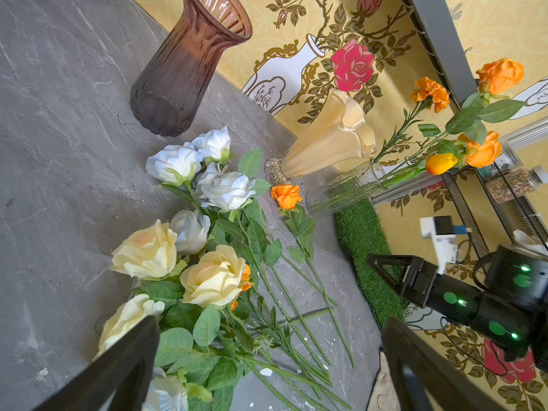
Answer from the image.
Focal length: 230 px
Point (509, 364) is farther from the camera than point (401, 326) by 527 mm.
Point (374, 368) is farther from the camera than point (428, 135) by 79 mm.
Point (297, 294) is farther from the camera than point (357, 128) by 72 mm.
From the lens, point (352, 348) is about 553 mm away.
